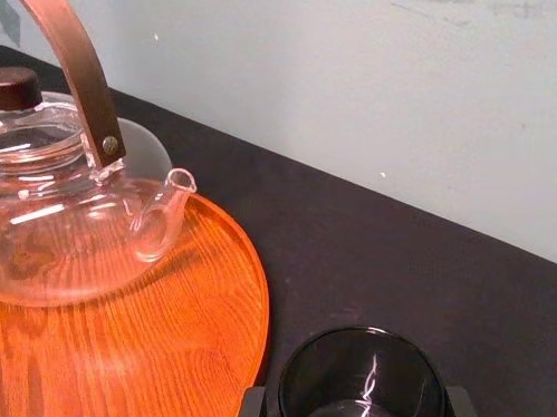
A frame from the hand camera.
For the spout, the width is 2.4 cm.
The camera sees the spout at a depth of 25.7 cm.
